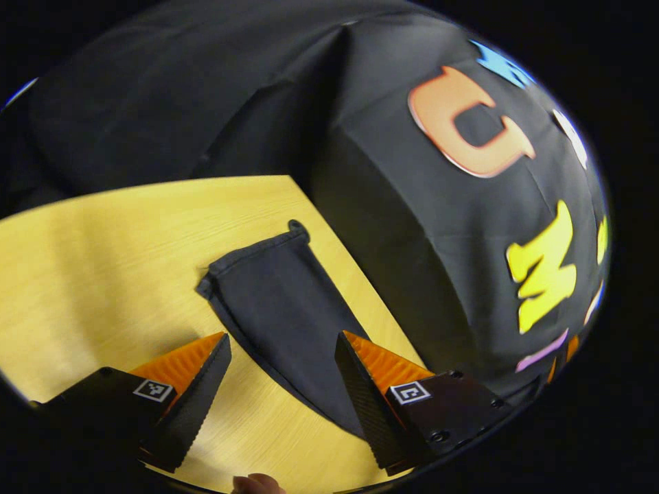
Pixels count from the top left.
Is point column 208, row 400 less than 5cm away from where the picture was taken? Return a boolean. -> false
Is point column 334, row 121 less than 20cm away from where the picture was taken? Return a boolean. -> false
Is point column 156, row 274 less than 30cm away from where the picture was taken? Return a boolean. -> true
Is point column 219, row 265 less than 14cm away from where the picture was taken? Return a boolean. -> false
